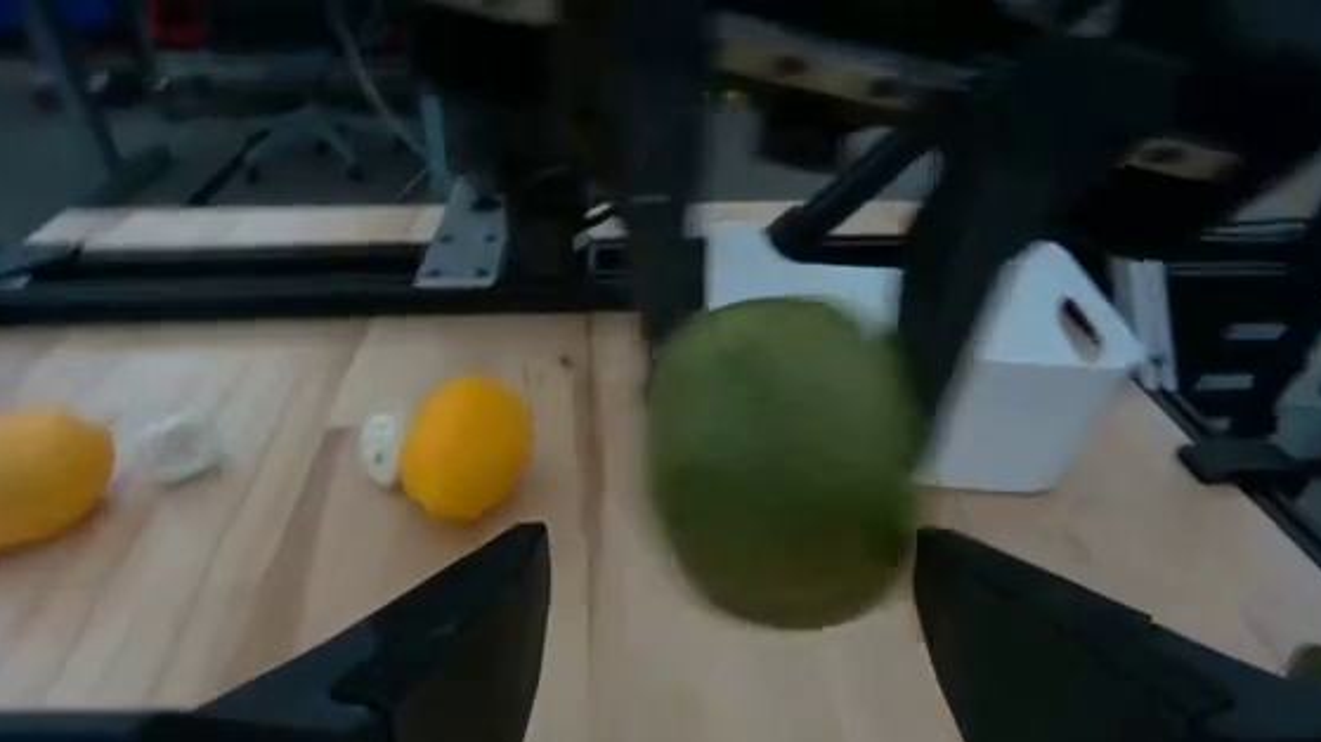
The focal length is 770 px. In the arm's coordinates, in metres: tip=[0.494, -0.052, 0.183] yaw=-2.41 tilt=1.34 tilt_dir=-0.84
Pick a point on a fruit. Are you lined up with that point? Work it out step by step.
Fruit: pixel (788, 461)
Where the gripper would land, going straight down: (747, 565)
Error right in the image ~ 0.004 m
Error up in the image ~ -0.003 m
Image right, in the arm's axes = (cos(yaw), sin(yaw)) = (cos(-2.41), sin(-2.41)) = (-0.744, -0.668)
Image up, in the arm's axes = (-sin(yaw), cos(yaw)) = (0.668, -0.744)
Move = error right * image right + error up * image up = 0.004 * (-0.744, -0.668) + (-0.003) * (0.668, -0.744) = (-0.005, 0.000) m
Goal = tip + move = (0.494, -0.052) + (-0.005, 0.000) = (0.489, -0.052) m
Distance to move = sqrt((-0.005)**2 + 0.000**2) = 0.005 m
Lined up (within 0.02 m)? 0.005 < 0.02, so yes
